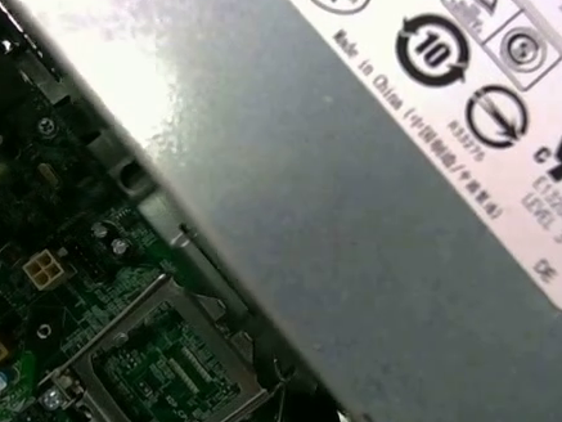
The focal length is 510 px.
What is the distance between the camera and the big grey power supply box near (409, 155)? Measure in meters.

0.044 meters

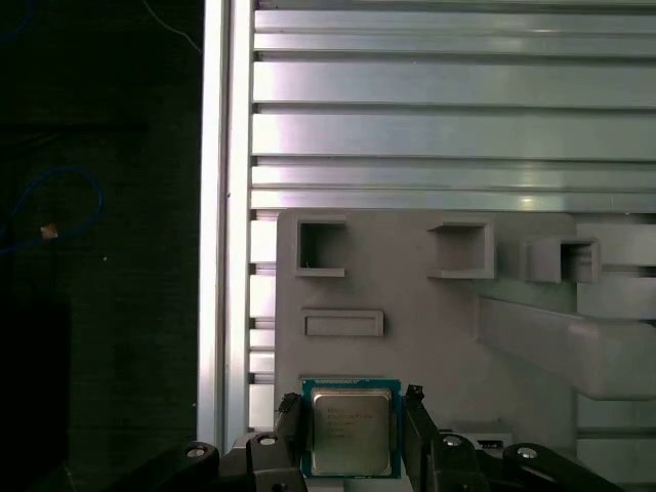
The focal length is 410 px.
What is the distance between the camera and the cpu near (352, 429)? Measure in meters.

0.149 meters

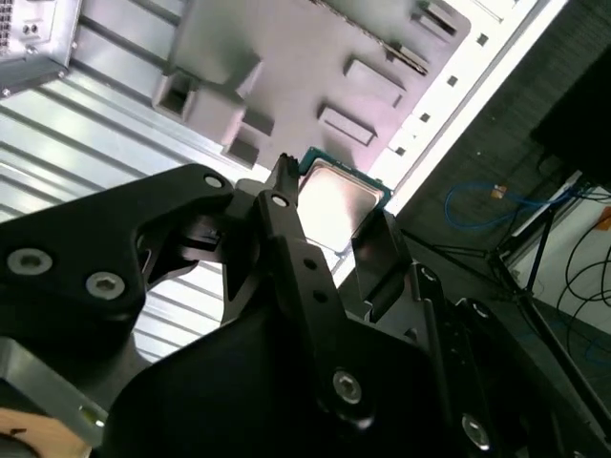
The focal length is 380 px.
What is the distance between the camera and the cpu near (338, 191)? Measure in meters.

0.146 meters

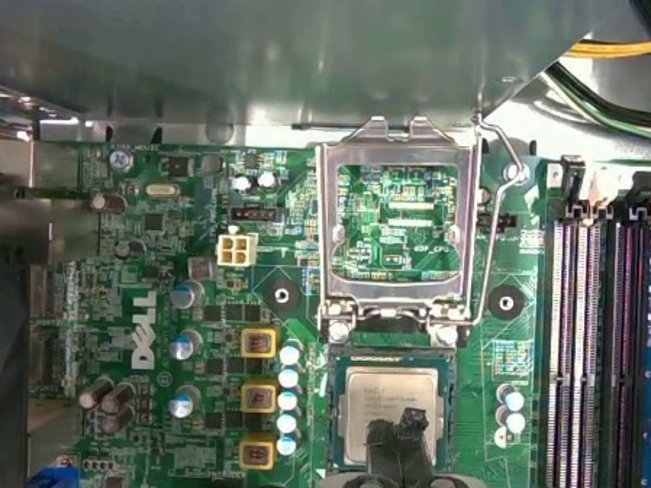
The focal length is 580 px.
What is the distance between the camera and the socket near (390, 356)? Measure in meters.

0.190 meters

